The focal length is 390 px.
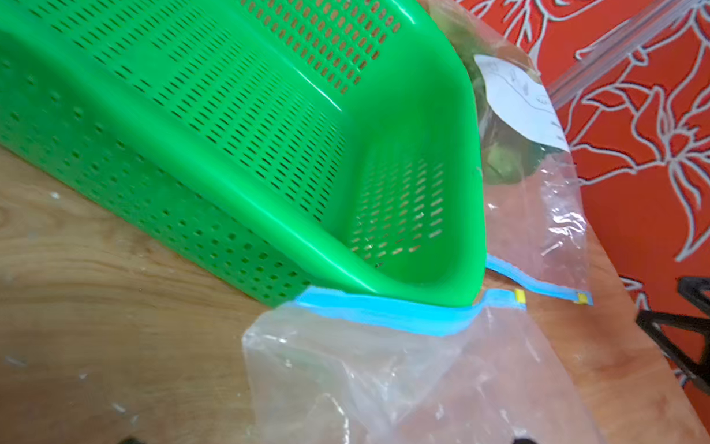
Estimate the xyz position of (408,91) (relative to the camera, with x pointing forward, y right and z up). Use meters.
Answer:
(0.315, 0.042, 0.096)

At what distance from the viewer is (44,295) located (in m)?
0.147

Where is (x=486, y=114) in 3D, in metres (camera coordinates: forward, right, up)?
(0.390, 0.126, 0.097)

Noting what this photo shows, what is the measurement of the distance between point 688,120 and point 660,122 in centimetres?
3.7

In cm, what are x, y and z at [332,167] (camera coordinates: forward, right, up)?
(30.2, -1.8, 3.9)

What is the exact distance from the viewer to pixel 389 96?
1.065 ft

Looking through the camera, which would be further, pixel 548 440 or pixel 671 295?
pixel 671 295

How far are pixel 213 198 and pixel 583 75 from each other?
0.873 metres

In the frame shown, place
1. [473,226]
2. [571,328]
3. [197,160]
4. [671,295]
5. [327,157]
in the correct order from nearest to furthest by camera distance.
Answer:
[197,160]
[473,226]
[327,157]
[571,328]
[671,295]

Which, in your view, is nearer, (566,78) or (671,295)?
(671,295)

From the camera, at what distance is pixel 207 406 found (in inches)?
6.57

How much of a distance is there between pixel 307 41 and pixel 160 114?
0.787 ft

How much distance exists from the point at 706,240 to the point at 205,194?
0.804 metres

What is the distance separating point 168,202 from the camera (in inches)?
5.74

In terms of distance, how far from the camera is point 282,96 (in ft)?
1.000

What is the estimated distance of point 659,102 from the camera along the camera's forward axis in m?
0.716

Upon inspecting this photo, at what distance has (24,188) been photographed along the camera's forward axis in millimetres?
161

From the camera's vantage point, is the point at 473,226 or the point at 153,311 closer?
the point at 153,311

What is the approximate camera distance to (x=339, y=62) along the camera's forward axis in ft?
1.069

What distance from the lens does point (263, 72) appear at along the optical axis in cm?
30.6

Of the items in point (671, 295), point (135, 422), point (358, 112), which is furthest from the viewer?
point (671, 295)

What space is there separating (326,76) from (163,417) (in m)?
0.267

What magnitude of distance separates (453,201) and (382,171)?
9.1cm
